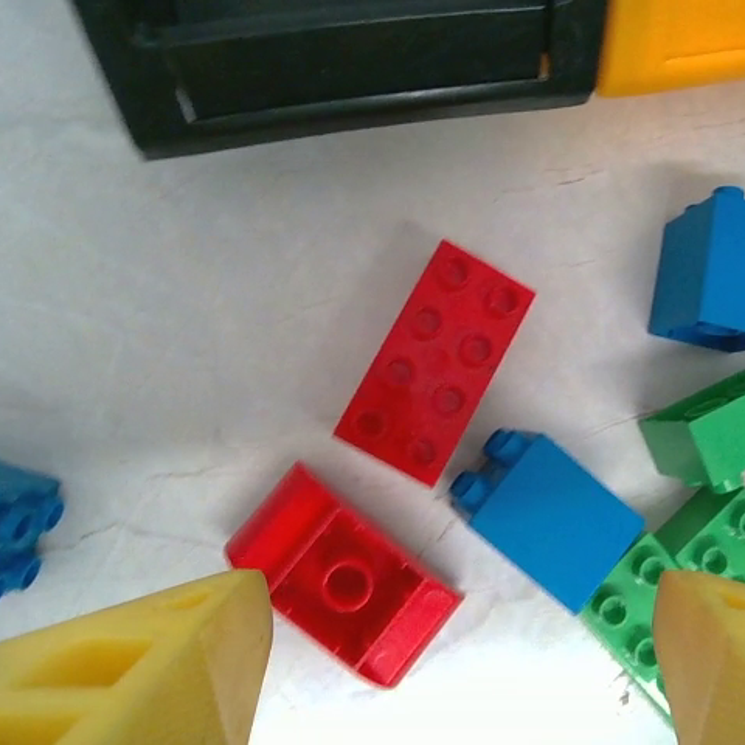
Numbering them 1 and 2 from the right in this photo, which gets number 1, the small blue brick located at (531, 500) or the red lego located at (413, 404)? the small blue brick
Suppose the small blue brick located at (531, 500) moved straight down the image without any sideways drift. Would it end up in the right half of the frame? yes
